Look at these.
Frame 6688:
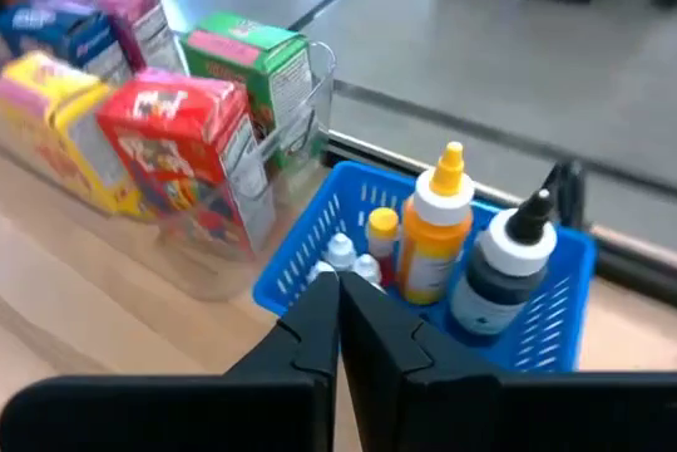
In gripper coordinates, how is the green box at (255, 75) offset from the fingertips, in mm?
Left 40 millimetres, up 53 millimetres, forward 152 millimetres
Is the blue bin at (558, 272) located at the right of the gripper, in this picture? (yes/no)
Yes
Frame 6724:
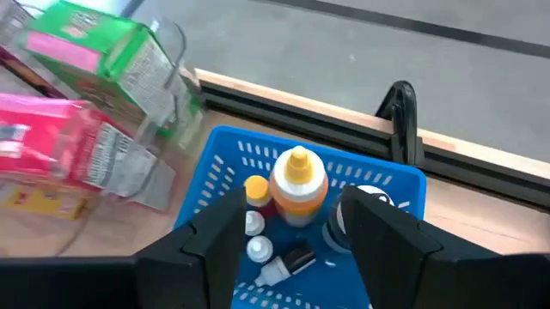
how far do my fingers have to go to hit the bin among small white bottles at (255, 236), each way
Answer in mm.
Left 25 millimetres, down 81 millimetres, forward 87 millimetres
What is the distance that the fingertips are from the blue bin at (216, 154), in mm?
Approx. 120 millimetres
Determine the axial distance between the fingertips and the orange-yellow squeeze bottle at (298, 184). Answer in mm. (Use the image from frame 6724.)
Approx. 42 millimetres
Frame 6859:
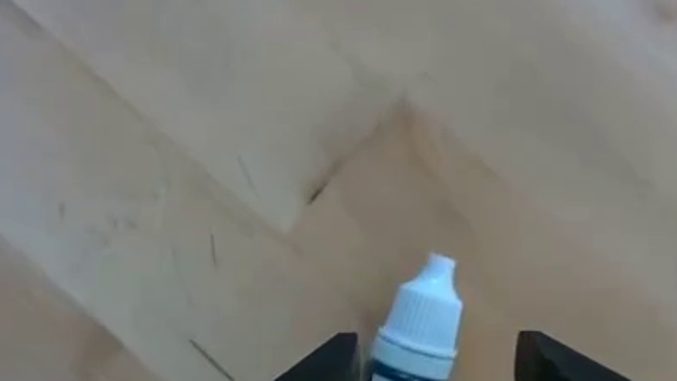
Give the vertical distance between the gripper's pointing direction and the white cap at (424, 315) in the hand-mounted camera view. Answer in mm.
Up 5 millimetres
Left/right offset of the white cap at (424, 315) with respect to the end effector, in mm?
Left 5 millimetres
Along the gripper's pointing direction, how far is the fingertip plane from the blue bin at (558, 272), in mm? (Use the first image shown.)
Approx. 118 millimetres
